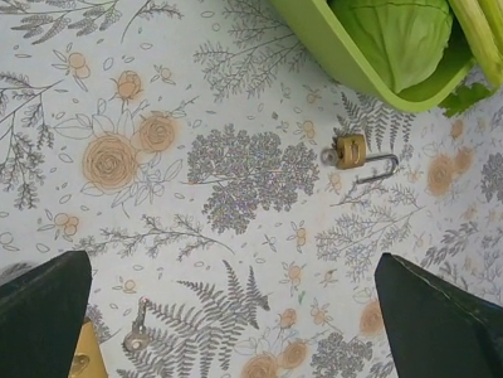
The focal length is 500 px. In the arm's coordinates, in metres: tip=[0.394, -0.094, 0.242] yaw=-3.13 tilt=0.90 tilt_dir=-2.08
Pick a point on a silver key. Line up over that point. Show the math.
Silver key: at (137, 333)
Spot straight below the gripper: (61, 194)
Gap right in the image ≈ 0.054 m
Gap up in the image ≈ -0.111 m
Image right, in the arm's axes = (cos(yaw), sin(yaw)) = (cos(-3.13), sin(-3.13)) = (-1.000, -0.012)
Image up, in the arm's axes = (-sin(yaw), cos(yaw)) = (0.012, -1.000)
Move = gap right · image right + gap up · image up = 0.054 · (-1.000, -0.012) + (-0.111) · (0.012, -1.000) = (-0.055, 0.110) m
Goal = tip + move = (0.394, -0.094) + (-0.055, 0.110) = (0.339, 0.016) m
Distance to move = √((-0.055)² + 0.110²) = 0.123 m
Already lined up (within 0.02 m)? 0.123 ≥ 0.02, so no
